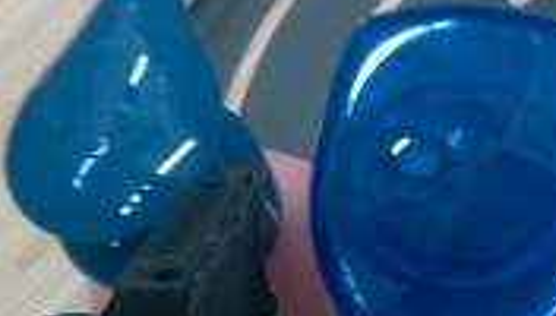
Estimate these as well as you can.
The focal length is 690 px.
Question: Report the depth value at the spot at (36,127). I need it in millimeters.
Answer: About 109 millimeters.

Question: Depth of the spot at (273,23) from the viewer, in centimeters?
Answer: Close to 29.5 centimeters.

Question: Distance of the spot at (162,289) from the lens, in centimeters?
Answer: The camera is 7.2 centimeters from the spot at (162,289).

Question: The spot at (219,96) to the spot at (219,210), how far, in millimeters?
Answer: About 22 millimeters.

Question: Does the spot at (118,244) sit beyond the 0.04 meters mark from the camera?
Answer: Yes

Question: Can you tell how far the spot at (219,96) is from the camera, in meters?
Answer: Approximately 0.105 meters.

